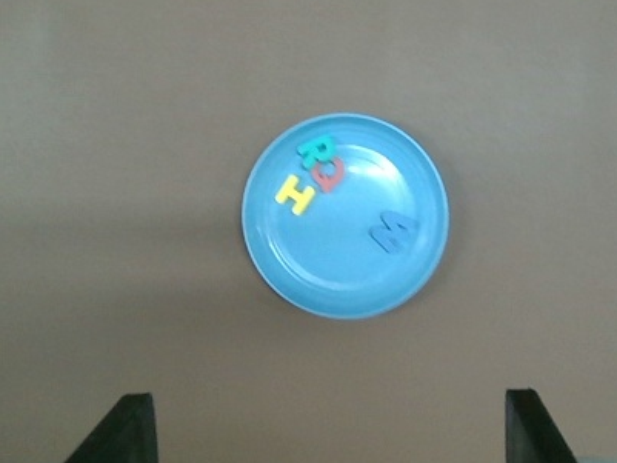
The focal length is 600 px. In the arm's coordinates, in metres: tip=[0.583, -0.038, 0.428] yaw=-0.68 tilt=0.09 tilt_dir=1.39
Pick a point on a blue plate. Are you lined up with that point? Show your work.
Blue plate: at (345, 209)
Going straight down, the gripper lands at: (375, 227)
Offset right in the image ≈ -0.029 m
Offset up in the image ≈ 0.017 m
Image right, in the arm's axes = (cos(yaw), sin(yaw)) = (cos(-0.68), sin(-0.68)) = (0.778, -0.629)
Image up, in the arm's axes = (-sin(yaw), cos(yaw)) = (0.629, 0.778)
Move = offset right * image right + offset up * image up = -0.029 * (0.778, -0.629) + 0.017 * (0.629, 0.778) = (-0.012, 0.031) m
Goal = tip + move = (0.583, -0.038) + (-0.012, 0.031) = (0.571, -0.007) m
Distance to move = sqrt((-0.012)^2 + 0.031^2) = 0.033 m
Lined up (within 0.02 m)? 0.033 >= 0.02, so no
